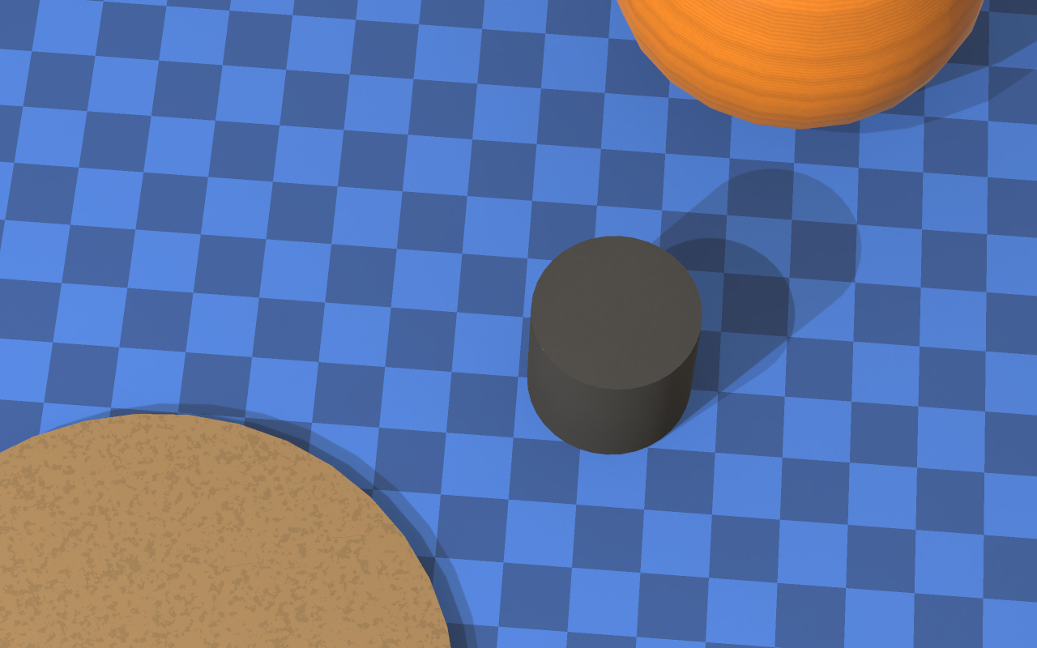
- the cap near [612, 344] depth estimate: 531 millimeters
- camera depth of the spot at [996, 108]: 582 millimeters
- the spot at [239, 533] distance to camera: 539 millimeters
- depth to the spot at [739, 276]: 566 millimeters
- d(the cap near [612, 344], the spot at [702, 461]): 32 millimeters
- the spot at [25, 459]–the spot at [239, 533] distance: 38 millimeters
